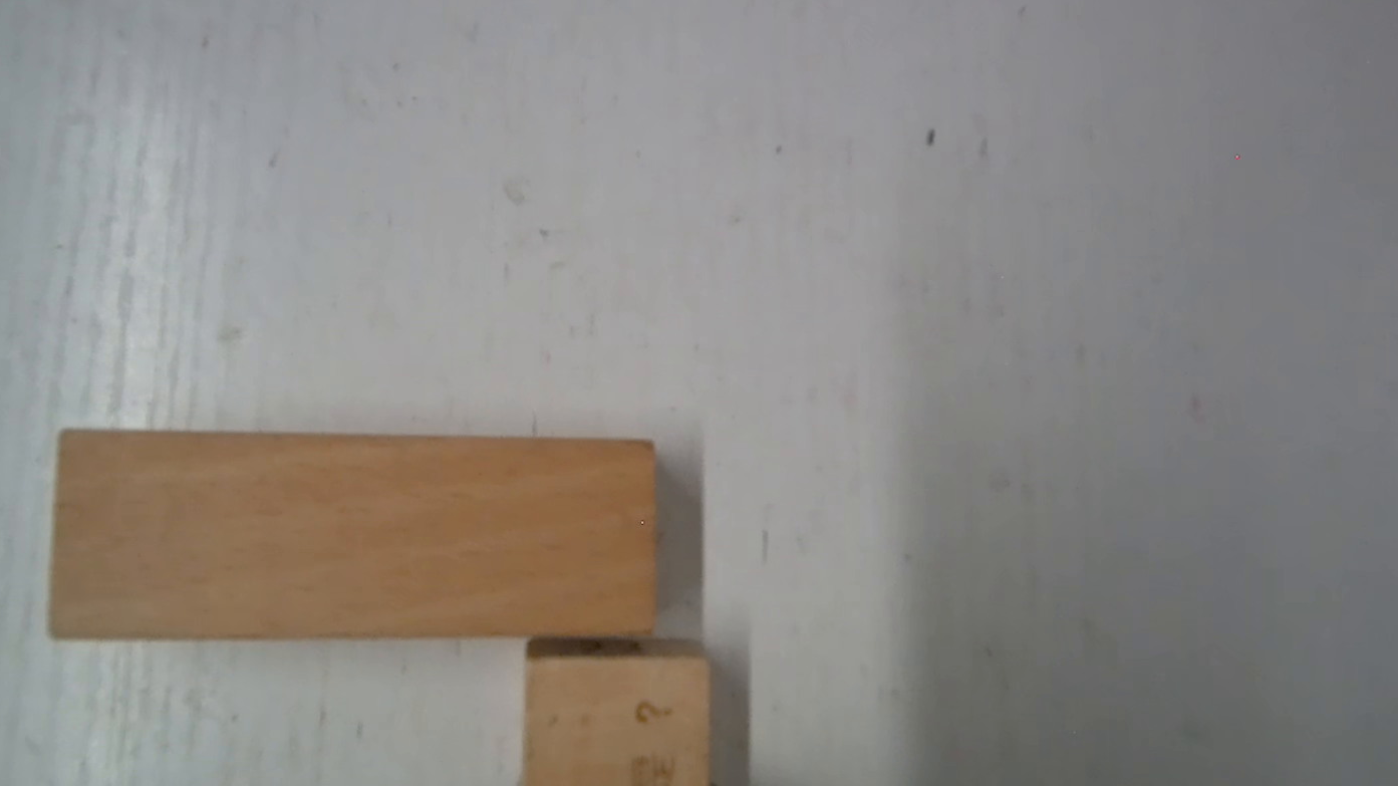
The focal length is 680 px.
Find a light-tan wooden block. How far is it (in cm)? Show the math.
Location: (272, 537)
Edges: (54, 534), (654, 534)
Apparent size = 654 − 54 = 600 px
Physical size ≈ 7.4 cm
Distance from the camera = focal length × physical size ÷ apparent size = 680 × 7.4 ÷ 600 = 8.4 cm
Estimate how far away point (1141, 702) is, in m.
0.109
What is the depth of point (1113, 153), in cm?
11.6
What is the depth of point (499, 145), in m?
0.105
